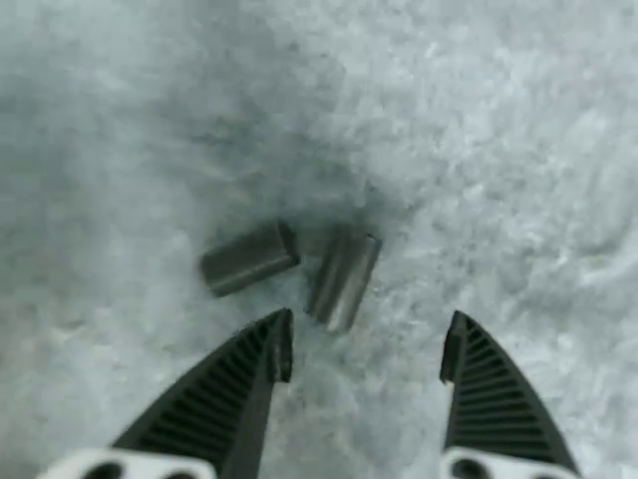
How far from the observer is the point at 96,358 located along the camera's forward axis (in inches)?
7.02

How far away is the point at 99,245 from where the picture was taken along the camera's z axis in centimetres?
17.6

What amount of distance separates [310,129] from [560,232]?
9.1 cm

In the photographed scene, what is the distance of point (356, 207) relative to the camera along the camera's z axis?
0.516ft

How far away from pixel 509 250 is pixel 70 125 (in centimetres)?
17.1

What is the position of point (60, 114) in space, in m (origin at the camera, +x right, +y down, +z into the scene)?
(-0.107, -0.050, 0.178)

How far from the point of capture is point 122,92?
0.566 ft

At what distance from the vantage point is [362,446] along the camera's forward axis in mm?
160

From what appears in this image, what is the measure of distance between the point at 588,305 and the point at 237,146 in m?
0.131

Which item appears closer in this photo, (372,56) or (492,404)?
(492,404)

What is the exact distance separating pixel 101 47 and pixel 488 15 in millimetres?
143

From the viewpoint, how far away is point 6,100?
18.2 cm

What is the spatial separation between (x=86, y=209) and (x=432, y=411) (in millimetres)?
150

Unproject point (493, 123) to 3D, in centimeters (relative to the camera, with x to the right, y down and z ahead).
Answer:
(5.4, -3.9, 14.9)

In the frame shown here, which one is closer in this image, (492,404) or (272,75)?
(492,404)

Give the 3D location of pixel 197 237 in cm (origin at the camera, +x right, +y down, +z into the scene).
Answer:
(-5.0, -0.1, 16.9)

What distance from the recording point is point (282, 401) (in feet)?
0.542

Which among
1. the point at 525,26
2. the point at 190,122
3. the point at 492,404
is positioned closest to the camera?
the point at 492,404

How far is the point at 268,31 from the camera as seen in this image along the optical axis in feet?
0.531

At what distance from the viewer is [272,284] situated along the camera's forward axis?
164mm

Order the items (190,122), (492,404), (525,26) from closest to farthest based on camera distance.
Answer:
(492,404) < (525,26) < (190,122)

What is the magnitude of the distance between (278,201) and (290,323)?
0.178 ft
